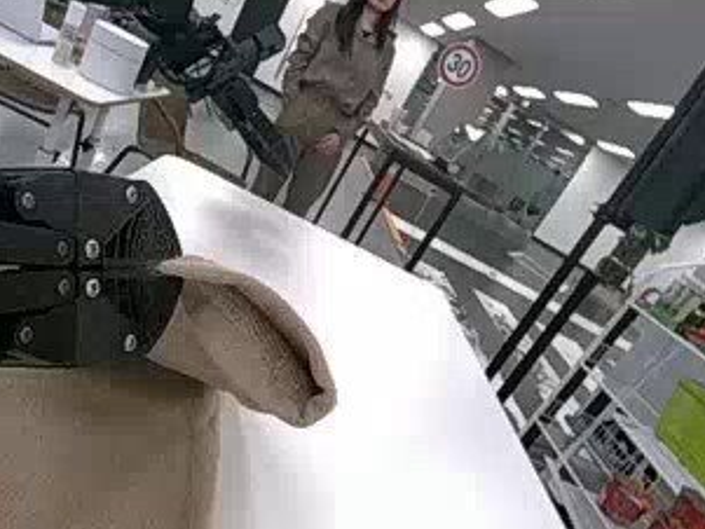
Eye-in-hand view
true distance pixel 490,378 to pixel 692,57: 439.0cm.
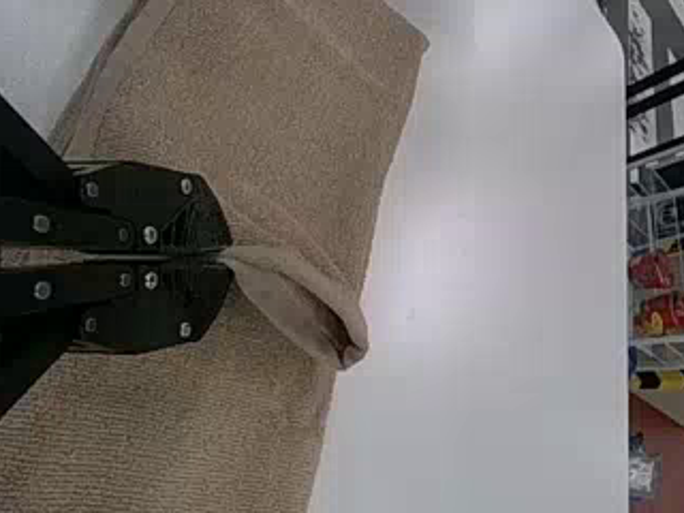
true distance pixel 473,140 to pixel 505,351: 18.9cm.
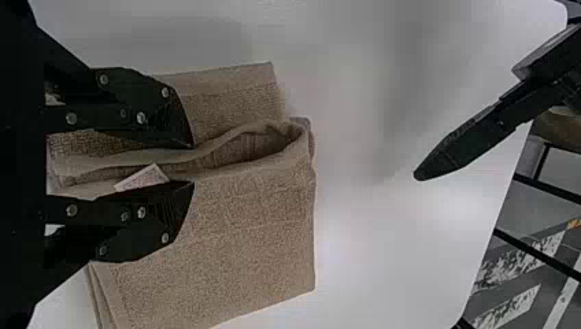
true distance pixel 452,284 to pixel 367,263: 25.5cm.
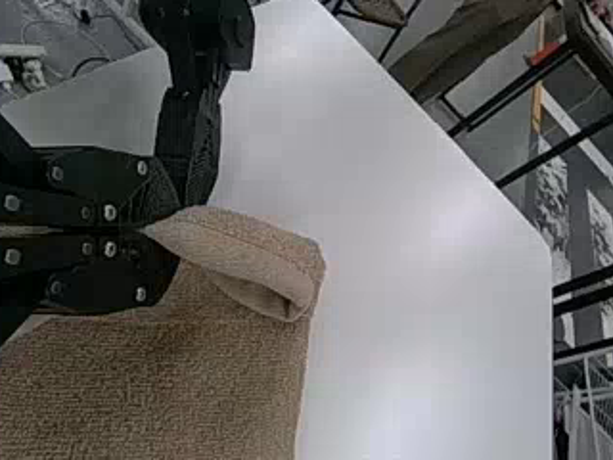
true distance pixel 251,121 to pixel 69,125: 16.8cm.
